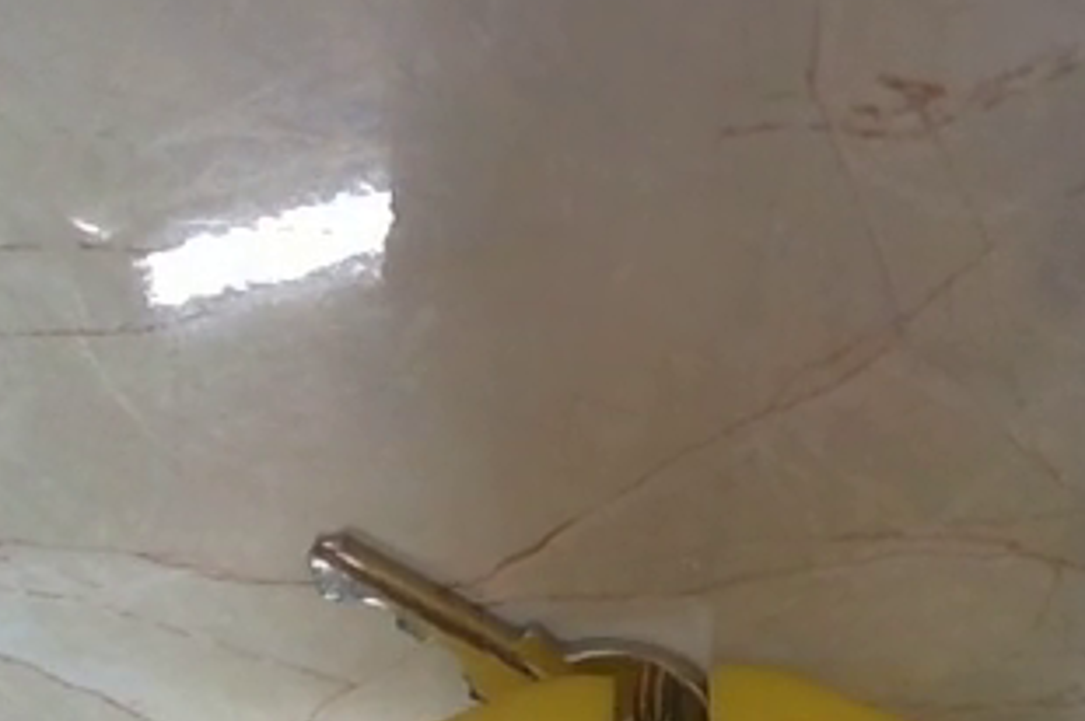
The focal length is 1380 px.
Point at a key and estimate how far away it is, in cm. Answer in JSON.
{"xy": [351, 568], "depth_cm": 8.6}
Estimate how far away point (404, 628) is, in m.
0.089
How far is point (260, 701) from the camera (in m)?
0.096
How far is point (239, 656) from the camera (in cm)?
9.3
